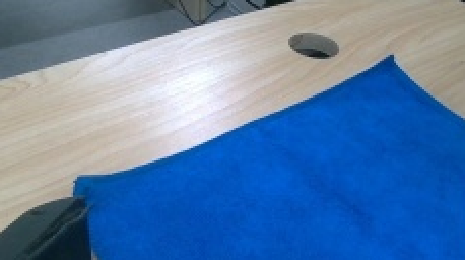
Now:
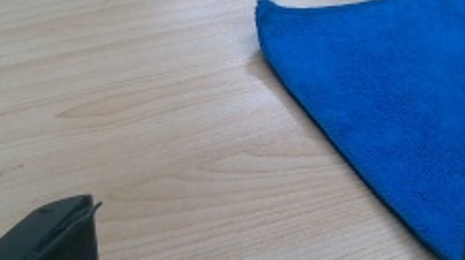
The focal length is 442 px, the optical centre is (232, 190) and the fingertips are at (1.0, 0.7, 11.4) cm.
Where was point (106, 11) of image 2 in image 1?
out of view
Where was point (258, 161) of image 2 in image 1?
out of view
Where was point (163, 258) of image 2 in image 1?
out of view
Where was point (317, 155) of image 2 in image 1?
out of view
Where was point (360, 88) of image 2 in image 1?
[180, 257]
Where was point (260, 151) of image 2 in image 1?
out of view
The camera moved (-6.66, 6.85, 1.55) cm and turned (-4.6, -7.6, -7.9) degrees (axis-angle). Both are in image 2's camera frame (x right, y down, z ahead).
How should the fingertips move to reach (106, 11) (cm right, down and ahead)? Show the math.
In image 1: out of view, so can't triangulate
Estimated depth ≈ 26.1 cm
Right of the camera = (x - centre x) * depth / focal length = (106 - 232) * 26.1 / 442 = -7.4 cm
Down from the camera = (y - centre y) * depth / focal length = (11 - 190) * 26.1 / 442 = -10.6 cm
Offset = (right, down, depth) - fingertips = (-7.4, -10.6, 26.1) - (1.0, 0.7, 11.4) = (-8.4, -11.3, 14.7) cm
Between the fingers? no
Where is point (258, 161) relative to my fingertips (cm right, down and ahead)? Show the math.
In image 1: out of view, so can't triangulate
Estimated depth ≈ 19.7 cm
Right of the camera = (x - centre x) * depth / focal length = (258 - 232) * 19.7 / 442 = 1.2 cm
Down from the camera = (y - centre y) * depth / focal length = (161 - 190) * 19.7 / 442 = -1.3 cm
Offset = (right, down, depth) - fingertips = (1.2, -1.3, 19.7) - (1.0, 0.7, 11.4) = (0.2, -2.0, 8.3) cm
Between the fingers? no
